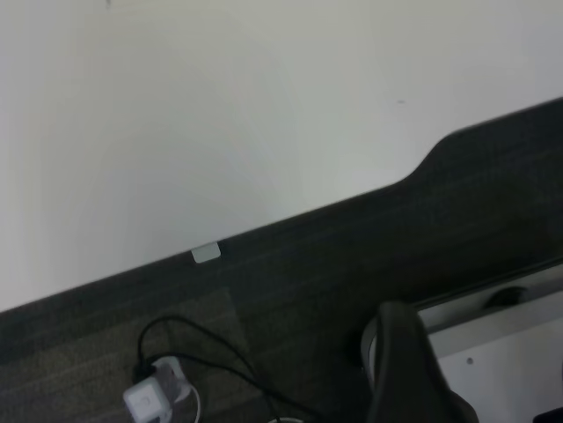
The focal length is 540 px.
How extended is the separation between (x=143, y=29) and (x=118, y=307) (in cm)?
91.6

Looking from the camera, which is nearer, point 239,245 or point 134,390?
point 134,390

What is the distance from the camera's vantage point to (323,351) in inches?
49.93

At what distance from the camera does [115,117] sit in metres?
0.455

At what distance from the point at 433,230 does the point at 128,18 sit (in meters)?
0.978

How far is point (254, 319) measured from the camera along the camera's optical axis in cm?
126.6

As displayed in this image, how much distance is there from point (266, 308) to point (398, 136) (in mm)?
873

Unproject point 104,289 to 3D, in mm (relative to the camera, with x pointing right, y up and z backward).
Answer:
(-424, -165, -1253)

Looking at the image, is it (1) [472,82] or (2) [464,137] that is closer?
(1) [472,82]

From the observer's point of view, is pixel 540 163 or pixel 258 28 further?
pixel 540 163

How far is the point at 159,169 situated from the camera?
45.3 cm

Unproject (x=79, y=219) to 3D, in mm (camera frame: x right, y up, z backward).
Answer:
(-173, -2, -451)

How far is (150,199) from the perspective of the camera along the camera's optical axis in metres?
0.452

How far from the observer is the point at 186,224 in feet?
1.478

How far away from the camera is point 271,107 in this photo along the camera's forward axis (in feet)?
1.493

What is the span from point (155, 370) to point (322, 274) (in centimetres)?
42.9

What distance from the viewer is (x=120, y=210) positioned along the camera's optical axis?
1.481 feet
